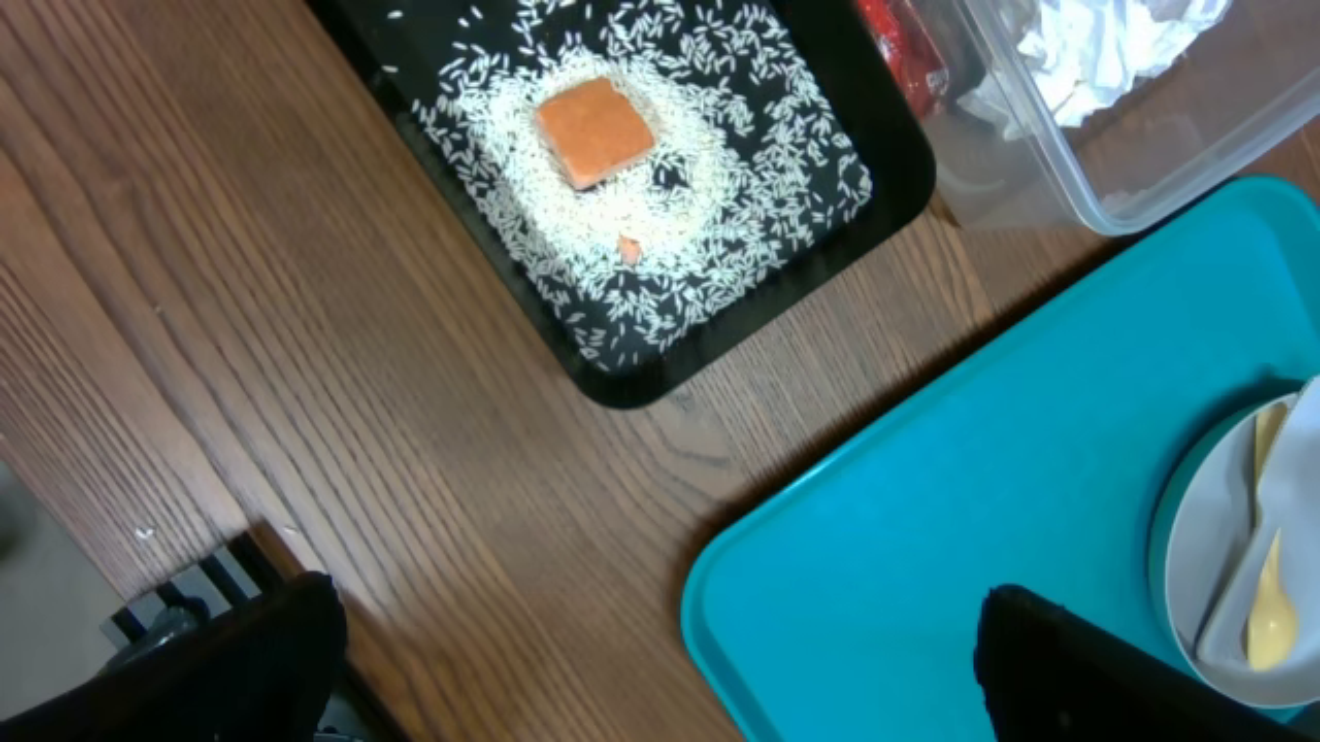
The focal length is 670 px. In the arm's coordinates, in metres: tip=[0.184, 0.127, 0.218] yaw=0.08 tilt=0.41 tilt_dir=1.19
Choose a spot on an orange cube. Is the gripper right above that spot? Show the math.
Orange cube: at (588, 120)
Going straight down, the gripper lands at: (569, 399)
Error right in the picture ≈ 0.007 m
Error up in the picture ≈ 0.122 m
Picture right, in the arm's axes = (cos(yaw), sin(yaw)) = (cos(0.08), sin(0.08)) = (0.997, 0.080)
Picture up, in the arm's axes = (-sin(yaw), cos(yaw)) = (-0.080, 0.997)
Move = error right * picture right + error up * picture up = 0.007 * (0.997, 0.080) + 0.122 * (-0.080, 0.997) = (-0.003, 0.122) m
Target = tip + move = (0.184, 0.127) + (-0.003, 0.122) = (0.181, 0.249) m
Length of the move = sqrt((-0.003)^2 + 0.122^2) = 0.122 m
Lined up (within 0.02 m)? 0.122 >= 0.02, so no
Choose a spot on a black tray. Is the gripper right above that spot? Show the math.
Black tray: at (378, 40)
Going straight down, the gripper lands at: (569, 399)
Error right in the picture ≈ -0.081 m
Error up in the picture ≈ 0.157 m
Picture right, in the arm's axes = (cos(yaw), sin(yaw)) = (cos(0.08), sin(0.08)) = (0.997, 0.080)
Picture up, in the arm's axes = (-sin(yaw), cos(yaw)) = (-0.080, 0.997)
Move = error right * picture right + error up * picture up = -0.081 * (0.997, 0.080) + 0.157 * (-0.080, 0.997) = (-0.093, 0.150) m
Target = tip + move = (0.184, 0.127) + (-0.093, 0.150) = (0.091, 0.277) m
Length of the move = sqrt((-0.093)^2 + 0.150^2) = 0.176 m
Lined up (within 0.02 m)? 0.176 >= 0.02, so no
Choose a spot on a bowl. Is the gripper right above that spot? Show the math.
Bowl: at (1207, 503)
Going straight down, the gripper lands at: (569, 399)
Error right in the picture ≈ 0.361 m
Error up in the picture ≈ -0.065 m
Picture right, in the arm's axes = (cos(yaw), sin(yaw)) = (cos(0.08), sin(0.08)) = (0.997, 0.080)
Picture up, in the arm's axes = (-sin(yaw), cos(yaw)) = (-0.080, 0.997)
Move = error right * picture right + error up * picture up = 0.361 * (0.997, 0.080) + (-0.065) * (-0.080, 0.997) = (0.365, -0.036) m
Target = tip + move = (0.184, 0.127) + (0.365, -0.036) = (0.549, 0.091) m
Length of the move = sqrt(0.365^2 + (-0.036)^2) = 0.367 m
Lined up (within 0.02 m)? 0.367 >= 0.02, so no
